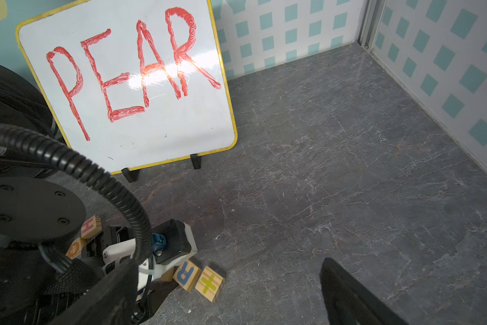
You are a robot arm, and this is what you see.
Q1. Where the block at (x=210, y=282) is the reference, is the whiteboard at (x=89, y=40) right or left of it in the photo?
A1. Left

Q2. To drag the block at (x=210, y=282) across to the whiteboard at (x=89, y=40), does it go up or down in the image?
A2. Up

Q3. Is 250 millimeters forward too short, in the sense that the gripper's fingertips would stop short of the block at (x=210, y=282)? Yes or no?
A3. No

